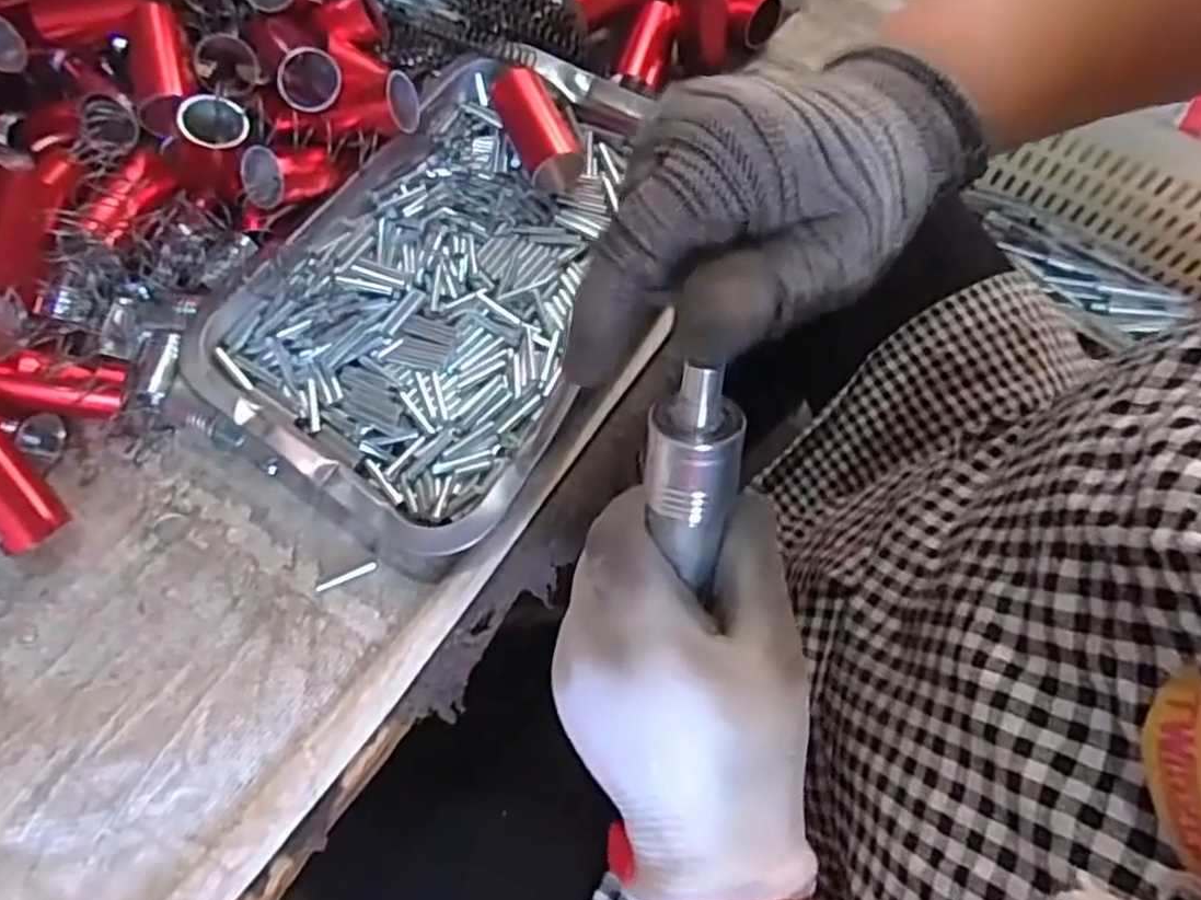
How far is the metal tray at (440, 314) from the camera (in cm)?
39.1
